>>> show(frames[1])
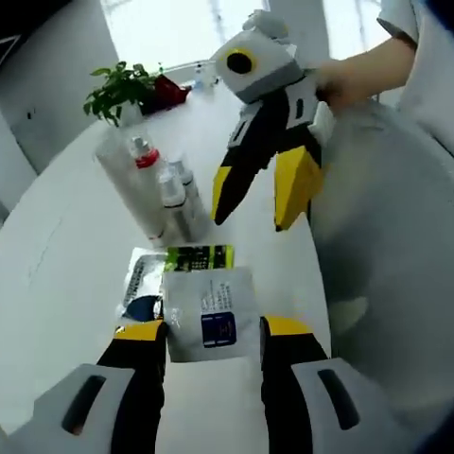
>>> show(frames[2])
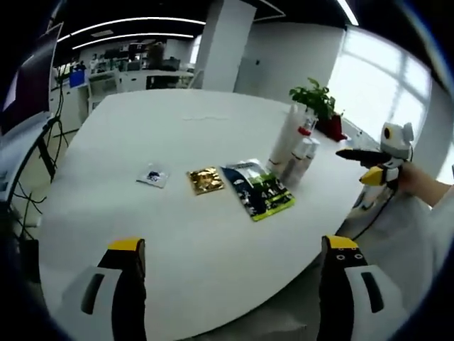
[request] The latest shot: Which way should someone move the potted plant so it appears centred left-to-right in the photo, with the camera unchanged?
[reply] Left.
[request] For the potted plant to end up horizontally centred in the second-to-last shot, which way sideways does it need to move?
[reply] Right.
